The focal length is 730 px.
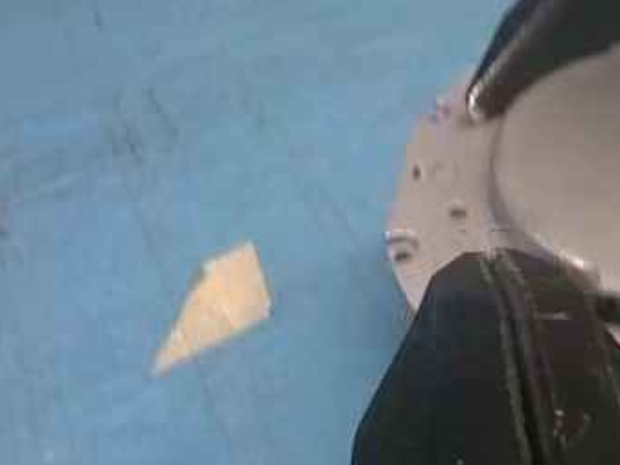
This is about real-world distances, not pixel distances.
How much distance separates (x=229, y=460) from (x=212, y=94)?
127 mm

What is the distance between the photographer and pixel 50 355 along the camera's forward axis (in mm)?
178

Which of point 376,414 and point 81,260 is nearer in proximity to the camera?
point 376,414

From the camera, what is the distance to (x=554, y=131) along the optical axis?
0.122m

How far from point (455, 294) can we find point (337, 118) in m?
0.134

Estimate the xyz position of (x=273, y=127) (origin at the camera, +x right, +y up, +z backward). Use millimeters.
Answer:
(-10, 31, -215)

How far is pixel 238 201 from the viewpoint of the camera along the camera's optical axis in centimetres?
19.6

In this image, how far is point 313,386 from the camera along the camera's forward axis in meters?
0.151

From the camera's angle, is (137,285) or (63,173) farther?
(63,173)

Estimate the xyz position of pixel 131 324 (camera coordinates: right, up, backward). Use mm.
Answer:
(-41, -22, -177)

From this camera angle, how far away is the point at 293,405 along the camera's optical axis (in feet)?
0.489

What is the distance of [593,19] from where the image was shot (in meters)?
0.125

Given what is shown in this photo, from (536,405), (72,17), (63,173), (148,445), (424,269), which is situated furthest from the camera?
(72,17)

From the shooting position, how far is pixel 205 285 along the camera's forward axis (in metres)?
0.178

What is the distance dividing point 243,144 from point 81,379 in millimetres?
79

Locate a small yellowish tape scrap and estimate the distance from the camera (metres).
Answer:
[212,307], 0.173 metres

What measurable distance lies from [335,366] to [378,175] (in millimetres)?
57

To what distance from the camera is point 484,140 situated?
13.0 cm
